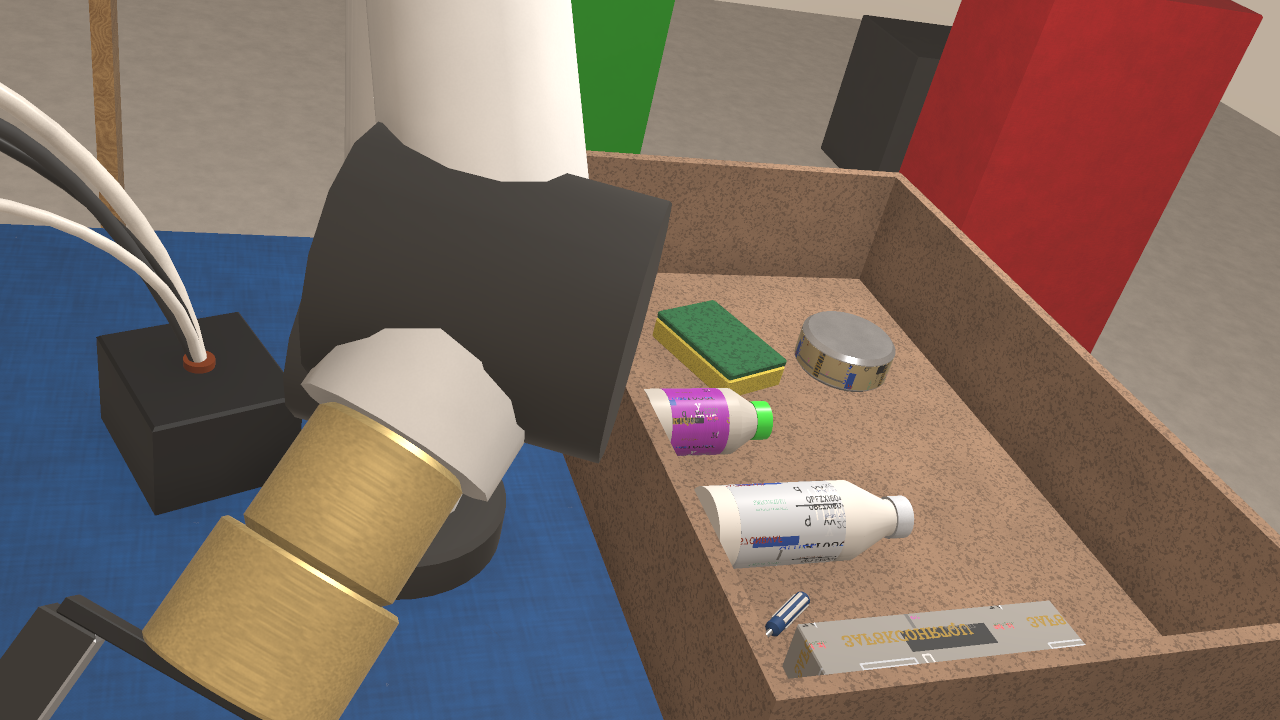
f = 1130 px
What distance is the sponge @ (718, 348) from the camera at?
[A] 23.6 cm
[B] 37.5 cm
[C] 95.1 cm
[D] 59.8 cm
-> [C] 95.1 cm
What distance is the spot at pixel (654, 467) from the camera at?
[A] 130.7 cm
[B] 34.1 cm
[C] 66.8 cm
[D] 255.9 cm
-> [C] 66.8 cm
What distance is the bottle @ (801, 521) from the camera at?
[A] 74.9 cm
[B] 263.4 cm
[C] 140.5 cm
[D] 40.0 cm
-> [A] 74.9 cm
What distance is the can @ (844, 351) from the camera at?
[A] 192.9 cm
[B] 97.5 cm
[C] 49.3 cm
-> [B] 97.5 cm
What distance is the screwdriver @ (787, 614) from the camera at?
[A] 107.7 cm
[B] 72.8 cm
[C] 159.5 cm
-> [B] 72.8 cm
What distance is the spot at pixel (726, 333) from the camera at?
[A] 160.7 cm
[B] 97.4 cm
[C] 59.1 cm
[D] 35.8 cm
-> [B] 97.4 cm
